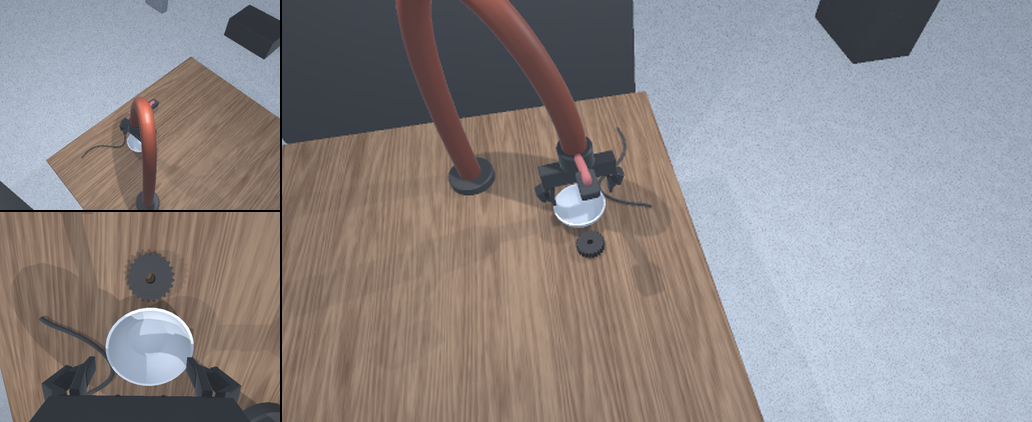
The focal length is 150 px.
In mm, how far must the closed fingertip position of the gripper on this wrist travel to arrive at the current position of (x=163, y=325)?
56

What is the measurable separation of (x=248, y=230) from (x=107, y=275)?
0.164 m

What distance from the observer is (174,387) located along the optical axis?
229 mm

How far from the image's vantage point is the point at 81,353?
0.211 meters

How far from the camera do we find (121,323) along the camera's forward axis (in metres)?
0.175

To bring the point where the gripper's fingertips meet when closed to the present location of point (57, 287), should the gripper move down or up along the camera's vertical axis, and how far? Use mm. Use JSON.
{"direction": "up", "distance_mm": 88}

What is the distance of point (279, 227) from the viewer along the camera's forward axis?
0.163m

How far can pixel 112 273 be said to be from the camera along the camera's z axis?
177 millimetres

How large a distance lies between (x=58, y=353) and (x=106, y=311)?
9.4 centimetres

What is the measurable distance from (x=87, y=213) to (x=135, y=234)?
0.178ft

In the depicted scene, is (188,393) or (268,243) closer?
(268,243)

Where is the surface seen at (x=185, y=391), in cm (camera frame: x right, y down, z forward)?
(7.0, 11.5, 23.2)

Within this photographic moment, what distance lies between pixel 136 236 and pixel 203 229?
0.073 m

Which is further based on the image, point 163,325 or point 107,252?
point 163,325

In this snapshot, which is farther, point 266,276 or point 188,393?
point 188,393

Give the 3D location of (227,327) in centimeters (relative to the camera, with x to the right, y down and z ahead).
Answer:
(11.6, 1.4, 19.9)

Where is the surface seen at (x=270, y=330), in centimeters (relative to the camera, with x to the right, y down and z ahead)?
(17.4, 1.9, 20.1)

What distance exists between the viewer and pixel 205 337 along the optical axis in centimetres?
20.3

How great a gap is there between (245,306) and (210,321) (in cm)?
4.6

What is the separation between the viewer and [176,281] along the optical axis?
18.1 cm

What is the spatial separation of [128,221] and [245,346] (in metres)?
0.219

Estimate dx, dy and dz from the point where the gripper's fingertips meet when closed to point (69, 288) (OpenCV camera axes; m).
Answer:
(-0.087, -0.087, 0.012)

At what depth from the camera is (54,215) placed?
15.9cm

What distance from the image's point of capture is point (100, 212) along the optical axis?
0.158 m

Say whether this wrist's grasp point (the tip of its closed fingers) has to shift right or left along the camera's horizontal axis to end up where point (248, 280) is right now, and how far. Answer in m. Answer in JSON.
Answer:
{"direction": "right", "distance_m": 0.129}
